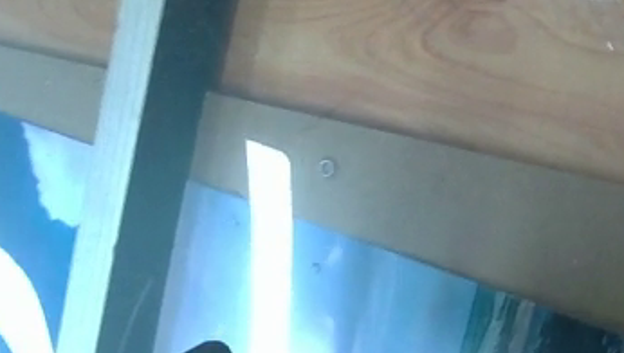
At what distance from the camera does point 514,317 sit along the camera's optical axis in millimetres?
169

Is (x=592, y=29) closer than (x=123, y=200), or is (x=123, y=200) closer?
(x=592, y=29)

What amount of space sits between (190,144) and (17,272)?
3.52 inches

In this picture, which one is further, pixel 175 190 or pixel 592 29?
pixel 175 190

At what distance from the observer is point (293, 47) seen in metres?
0.21

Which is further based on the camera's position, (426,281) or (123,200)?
(123,200)

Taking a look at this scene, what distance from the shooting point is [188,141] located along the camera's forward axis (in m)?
0.23

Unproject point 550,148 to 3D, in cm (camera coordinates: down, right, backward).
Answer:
(-0.7, 5.4, -16.9)

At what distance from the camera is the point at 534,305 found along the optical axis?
0.547ft

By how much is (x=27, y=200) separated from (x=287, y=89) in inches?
4.21

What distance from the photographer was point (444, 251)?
0.18 m

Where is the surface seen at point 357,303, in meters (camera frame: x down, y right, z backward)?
(0.032, 0.012, -0.194)

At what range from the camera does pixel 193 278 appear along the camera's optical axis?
0.23m

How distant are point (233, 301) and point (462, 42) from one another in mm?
94

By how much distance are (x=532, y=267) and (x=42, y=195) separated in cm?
16.7

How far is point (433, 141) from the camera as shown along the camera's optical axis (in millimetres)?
187

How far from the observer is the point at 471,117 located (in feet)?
0.59
